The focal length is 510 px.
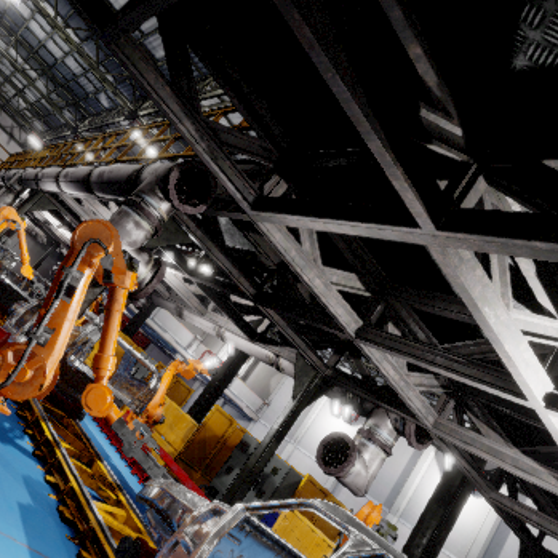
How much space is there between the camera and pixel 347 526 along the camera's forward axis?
392 centimetres

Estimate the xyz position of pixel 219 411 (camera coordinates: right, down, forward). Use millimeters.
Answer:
(-1836, 3740, 15297)

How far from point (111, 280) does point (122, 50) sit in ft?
6.09

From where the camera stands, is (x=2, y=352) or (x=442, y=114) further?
(x=2, y=352)

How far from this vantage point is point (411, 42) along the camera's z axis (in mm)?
2895

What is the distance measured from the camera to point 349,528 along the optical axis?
3.90 metres

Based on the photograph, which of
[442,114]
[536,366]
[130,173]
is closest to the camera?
[442,114]

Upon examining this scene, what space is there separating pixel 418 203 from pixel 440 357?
2555mm

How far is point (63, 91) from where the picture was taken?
23043 mm

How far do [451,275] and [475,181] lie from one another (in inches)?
24.8

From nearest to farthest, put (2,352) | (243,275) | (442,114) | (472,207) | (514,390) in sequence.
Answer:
(442,114) < (472,207) < (2,352) < (514,390) < (243,275)

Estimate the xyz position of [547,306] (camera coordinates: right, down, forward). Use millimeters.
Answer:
(2047, 168, 4348)

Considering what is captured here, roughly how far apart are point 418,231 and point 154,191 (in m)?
3.19

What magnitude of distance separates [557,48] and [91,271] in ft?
11.0

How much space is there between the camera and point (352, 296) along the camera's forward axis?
6.43 m

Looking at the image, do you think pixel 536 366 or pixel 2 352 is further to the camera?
pixel 536 366

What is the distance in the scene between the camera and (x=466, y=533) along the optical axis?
2592 centimetres

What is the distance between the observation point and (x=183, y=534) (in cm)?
440

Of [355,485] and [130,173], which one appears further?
[355,485]

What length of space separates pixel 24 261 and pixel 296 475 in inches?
348

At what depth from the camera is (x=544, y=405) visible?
4433mm

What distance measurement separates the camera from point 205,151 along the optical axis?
14.5 feet

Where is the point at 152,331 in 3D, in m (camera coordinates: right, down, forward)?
(-8.38, 3.24, 32.99)
